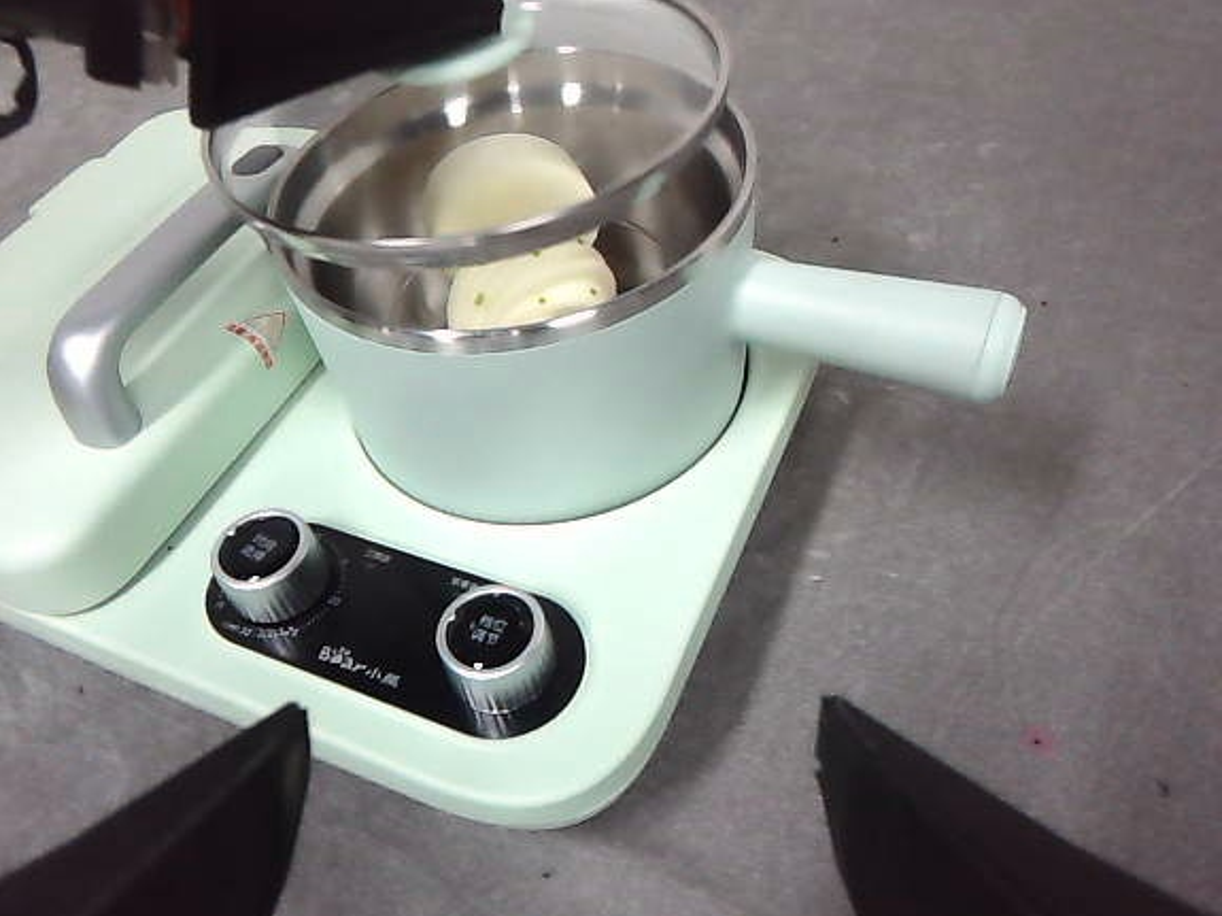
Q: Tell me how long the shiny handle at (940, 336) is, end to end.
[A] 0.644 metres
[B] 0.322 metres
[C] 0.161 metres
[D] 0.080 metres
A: [D]
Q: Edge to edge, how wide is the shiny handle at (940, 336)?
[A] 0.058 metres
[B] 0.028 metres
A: [B]
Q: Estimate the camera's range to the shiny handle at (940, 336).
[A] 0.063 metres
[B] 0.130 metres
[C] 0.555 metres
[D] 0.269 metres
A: [D]
